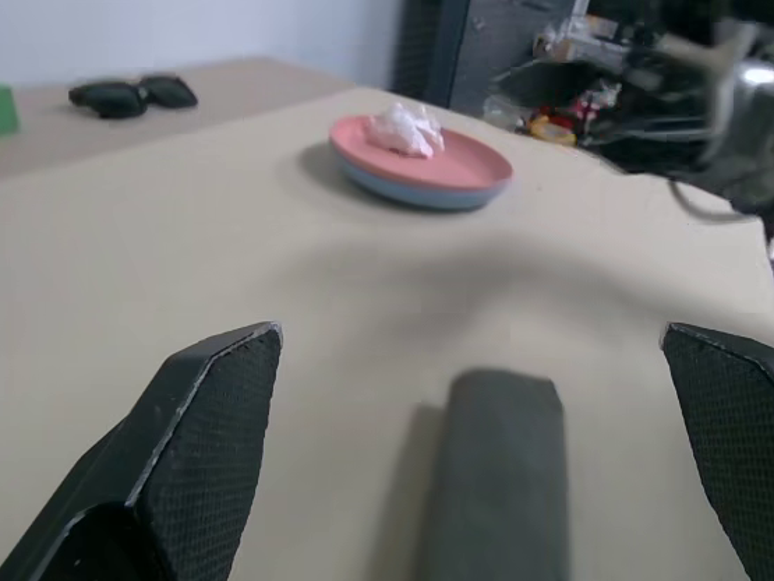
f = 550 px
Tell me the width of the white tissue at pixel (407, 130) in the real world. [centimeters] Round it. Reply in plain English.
To fit around the white tissue at pixel (407, 130), the fingers should spread 5 cm.
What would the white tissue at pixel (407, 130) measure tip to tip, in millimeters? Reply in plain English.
A ruler laid along the white tissue at pixel (407, 130) would read about 84 mm.
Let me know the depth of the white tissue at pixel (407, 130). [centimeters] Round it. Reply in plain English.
Along the camera's viewing axis, the white tissue at pixel (407, 130) is 58 cm out.
